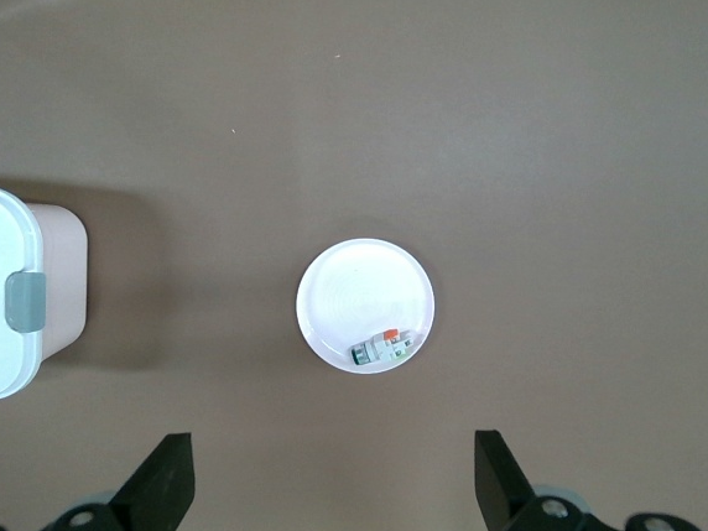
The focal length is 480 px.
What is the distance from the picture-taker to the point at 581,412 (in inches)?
26.10

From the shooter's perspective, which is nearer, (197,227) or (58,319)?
(58,319)

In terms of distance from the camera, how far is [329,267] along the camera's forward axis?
2.129ft

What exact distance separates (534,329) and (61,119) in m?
0.701

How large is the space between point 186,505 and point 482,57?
615 millimetres

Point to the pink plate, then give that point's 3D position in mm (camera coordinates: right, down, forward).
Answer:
[357, 289], at (4, 32, 652)

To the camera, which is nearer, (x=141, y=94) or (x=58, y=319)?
(x=58, y=319)

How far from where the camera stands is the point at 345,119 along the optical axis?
629 mm

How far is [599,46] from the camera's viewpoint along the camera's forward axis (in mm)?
601

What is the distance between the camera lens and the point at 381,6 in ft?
1.995

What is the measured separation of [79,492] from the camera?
0.716 meters

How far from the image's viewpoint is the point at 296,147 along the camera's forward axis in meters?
0.637

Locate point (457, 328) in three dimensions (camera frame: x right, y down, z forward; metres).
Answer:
(0.142, 0.087, 0.656)

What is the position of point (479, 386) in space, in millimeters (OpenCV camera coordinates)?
(176, 170, 665)

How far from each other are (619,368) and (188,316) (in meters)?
0.604

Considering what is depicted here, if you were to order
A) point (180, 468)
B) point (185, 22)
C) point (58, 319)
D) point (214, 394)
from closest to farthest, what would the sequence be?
point (180, 468)
point (58, 319)
point (185, 22)
point (214, 394)

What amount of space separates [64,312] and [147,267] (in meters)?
0.114

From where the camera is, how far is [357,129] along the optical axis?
2.065ft
